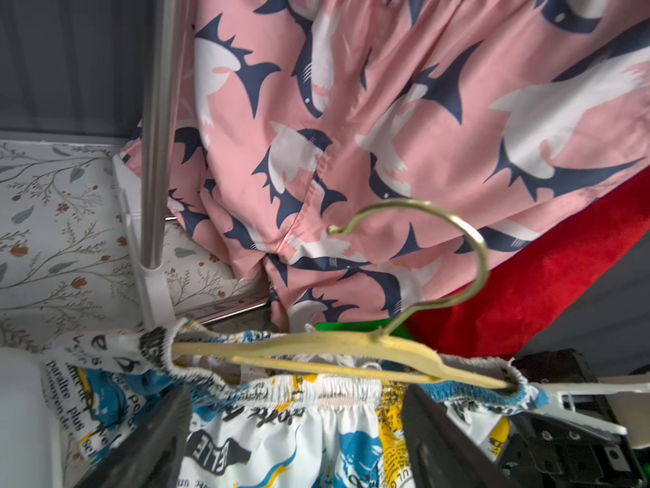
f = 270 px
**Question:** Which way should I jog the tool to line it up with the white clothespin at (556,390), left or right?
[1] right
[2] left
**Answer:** 1

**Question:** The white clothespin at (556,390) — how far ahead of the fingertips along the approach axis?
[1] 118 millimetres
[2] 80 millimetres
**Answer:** 2

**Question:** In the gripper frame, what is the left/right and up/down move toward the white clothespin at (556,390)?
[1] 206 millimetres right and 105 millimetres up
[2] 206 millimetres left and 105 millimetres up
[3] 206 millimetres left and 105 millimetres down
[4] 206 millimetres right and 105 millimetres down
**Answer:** 4

